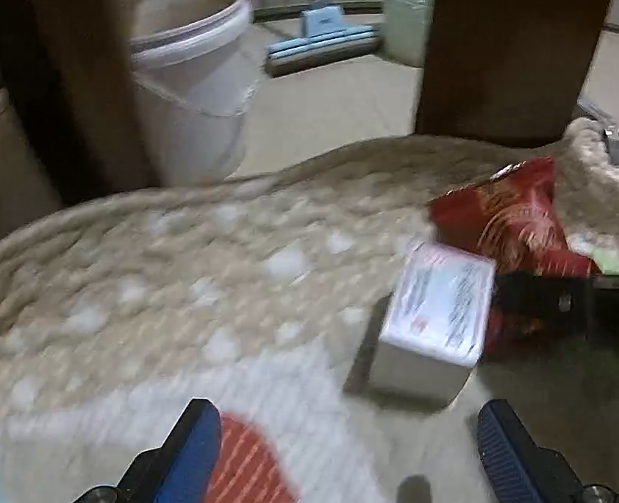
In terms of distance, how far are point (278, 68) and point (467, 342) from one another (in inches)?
42.36

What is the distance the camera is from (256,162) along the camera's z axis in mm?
900

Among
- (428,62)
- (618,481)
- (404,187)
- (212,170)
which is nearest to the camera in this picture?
(618,481)

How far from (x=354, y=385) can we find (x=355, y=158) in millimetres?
104

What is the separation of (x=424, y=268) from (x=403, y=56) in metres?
1.131

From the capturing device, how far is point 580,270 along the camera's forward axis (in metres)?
0.163

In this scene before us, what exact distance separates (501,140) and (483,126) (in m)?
0.016

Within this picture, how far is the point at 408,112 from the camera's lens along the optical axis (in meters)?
1.008

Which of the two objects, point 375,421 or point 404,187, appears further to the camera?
point 404,187

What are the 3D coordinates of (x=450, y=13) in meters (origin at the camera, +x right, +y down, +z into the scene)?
(0.055, -0.099, 0.161)

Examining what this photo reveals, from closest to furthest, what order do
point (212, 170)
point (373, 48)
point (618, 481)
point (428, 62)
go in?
point (618, 481)
point (428, 62)
point (212, 170)
point (373, 48)

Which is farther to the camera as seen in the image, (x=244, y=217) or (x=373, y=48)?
(x=373, y=48)

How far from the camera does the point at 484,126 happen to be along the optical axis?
20.8cm

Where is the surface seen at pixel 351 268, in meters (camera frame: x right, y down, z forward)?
(0.018, 0.007, 0.201)

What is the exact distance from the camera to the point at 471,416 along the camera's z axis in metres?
0.155

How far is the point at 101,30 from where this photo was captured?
131 millimetres

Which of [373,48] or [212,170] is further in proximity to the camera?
[373,48]

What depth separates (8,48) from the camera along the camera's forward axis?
141mm

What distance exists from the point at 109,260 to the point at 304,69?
3.451 feet

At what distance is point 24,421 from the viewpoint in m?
0.155

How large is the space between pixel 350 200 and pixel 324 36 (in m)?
1.024

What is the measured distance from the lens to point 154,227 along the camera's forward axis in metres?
0.188

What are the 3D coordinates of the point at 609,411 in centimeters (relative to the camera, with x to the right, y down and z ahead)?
(12.5, 6.5, 15.0)
